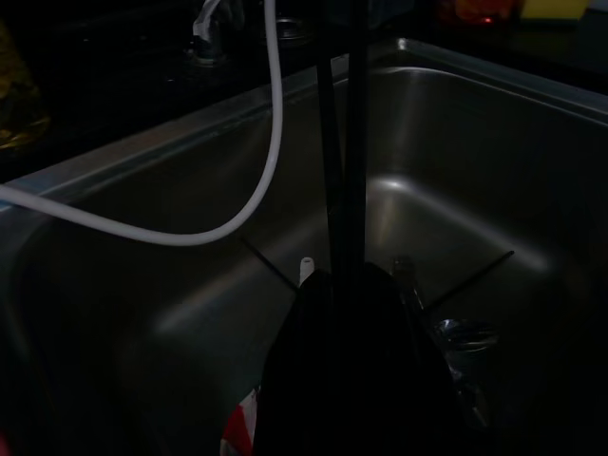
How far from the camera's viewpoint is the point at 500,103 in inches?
17.34

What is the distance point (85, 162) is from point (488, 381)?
42.6 centimetres

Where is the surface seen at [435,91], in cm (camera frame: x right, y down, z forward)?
(15.9, -17.0, 47.9)

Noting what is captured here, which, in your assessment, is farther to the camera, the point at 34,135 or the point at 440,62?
the point at 440,62

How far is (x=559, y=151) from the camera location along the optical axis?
1.372ft

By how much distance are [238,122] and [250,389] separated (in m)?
0.26

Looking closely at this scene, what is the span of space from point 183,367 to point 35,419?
0.22 meters

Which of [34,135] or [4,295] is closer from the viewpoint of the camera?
[4,295]

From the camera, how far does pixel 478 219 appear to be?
0.52 meters

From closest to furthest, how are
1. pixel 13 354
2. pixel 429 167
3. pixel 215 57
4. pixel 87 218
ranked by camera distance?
pixel 13 354
pixel 87 218
pixel 215 57
pixel 429 167

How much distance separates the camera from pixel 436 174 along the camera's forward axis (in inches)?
21.08

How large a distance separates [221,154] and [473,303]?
33.3 centimetres

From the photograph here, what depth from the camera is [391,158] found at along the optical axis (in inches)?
21.53

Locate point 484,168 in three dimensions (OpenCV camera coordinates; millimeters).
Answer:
(224, -75, 486)

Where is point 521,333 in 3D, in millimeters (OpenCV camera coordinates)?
(236, 117, 425)

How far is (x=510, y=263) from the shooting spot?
489mm

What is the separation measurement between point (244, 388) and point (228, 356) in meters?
0.04

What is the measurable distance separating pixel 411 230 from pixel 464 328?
15.2 centimetres

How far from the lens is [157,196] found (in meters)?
0.34

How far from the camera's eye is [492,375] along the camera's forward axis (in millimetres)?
395

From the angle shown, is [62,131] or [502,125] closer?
[62,131]

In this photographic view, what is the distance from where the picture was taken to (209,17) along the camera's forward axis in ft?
1.08

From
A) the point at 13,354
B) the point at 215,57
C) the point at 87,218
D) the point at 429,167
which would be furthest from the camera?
the point at 429,167
